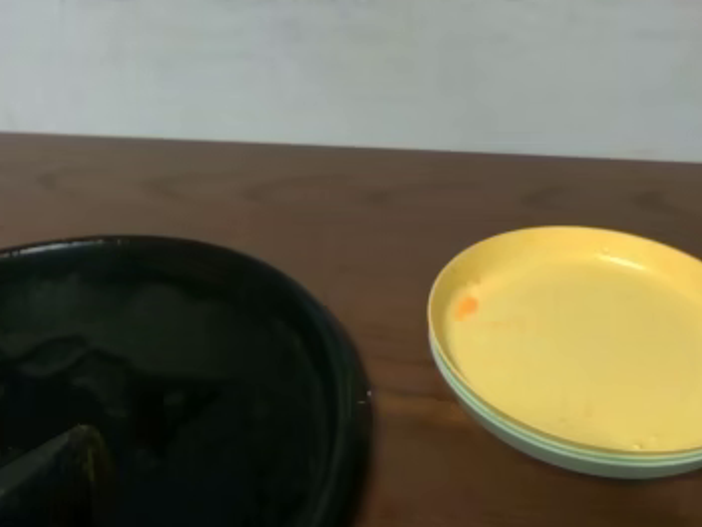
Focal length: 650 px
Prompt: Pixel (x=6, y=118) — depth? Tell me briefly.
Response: Its depth is about 70.6 cm.

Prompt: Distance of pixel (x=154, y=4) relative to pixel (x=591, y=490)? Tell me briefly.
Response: Close to 53.9 cm.

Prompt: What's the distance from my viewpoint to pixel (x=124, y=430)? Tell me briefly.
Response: It's 33.8 cm away.

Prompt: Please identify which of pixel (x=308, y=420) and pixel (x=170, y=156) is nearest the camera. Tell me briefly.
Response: Should be pixel (x=308, y=420).

